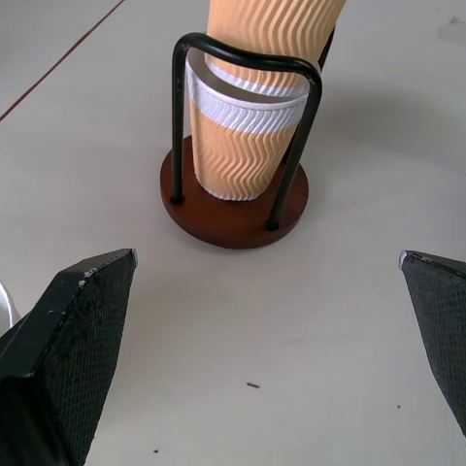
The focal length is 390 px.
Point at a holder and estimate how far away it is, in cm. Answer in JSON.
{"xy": [226, 223], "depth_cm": 23.8}
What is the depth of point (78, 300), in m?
0.067
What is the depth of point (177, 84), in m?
0.177
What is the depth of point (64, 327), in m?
0.062
